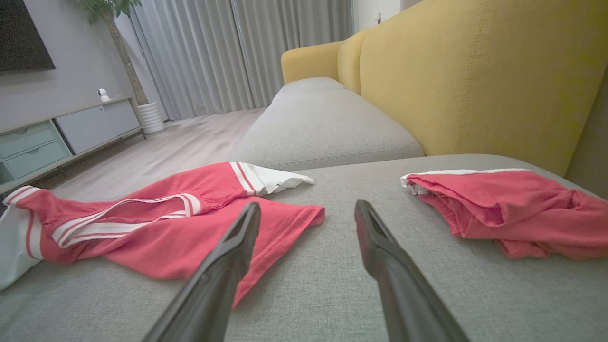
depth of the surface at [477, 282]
~7.3 in
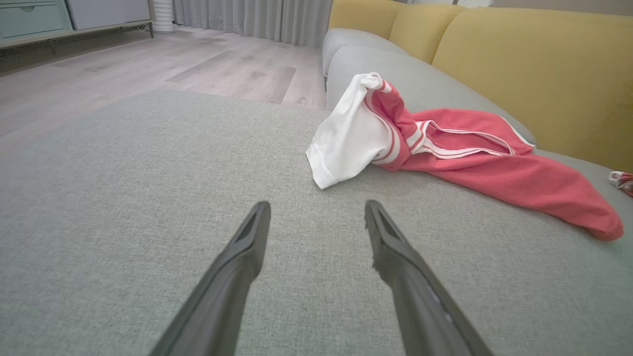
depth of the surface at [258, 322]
~5.8 in
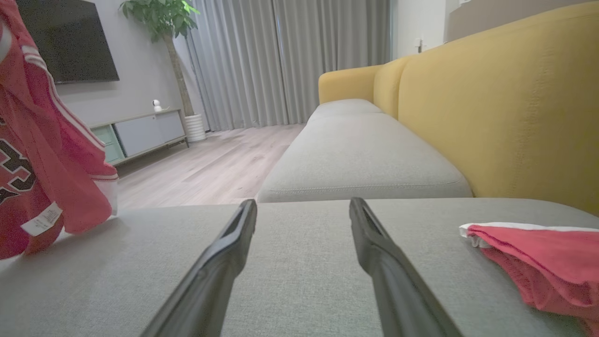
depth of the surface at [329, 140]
~34.5 in
